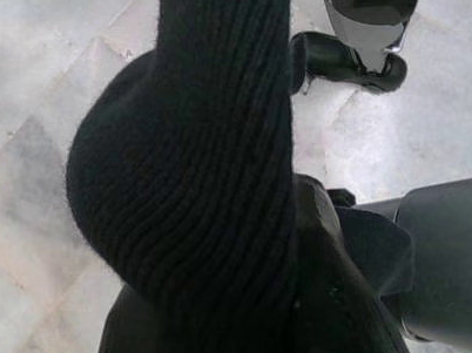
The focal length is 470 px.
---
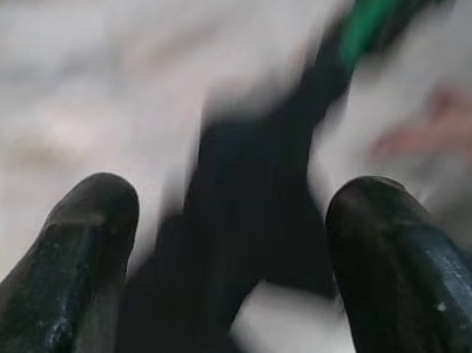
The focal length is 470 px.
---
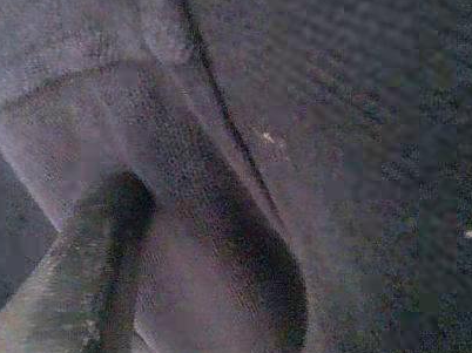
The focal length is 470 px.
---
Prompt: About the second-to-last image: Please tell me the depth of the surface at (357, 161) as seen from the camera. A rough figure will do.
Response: The surface at (357, 161) sits 0.95 m from the camera.

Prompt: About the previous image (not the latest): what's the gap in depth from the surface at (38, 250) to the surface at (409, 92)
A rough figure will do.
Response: The surface at (409, 92) sits deeper in the scene than the surface at (38, 250), by 0.95 m.

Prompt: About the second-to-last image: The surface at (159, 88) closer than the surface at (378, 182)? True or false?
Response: False

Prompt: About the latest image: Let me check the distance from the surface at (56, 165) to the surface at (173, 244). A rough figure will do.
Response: distance from the surface at (56, 165) to the surface at (173, 244) is roughly 0.03 m

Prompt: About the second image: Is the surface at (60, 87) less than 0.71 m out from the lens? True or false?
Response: False

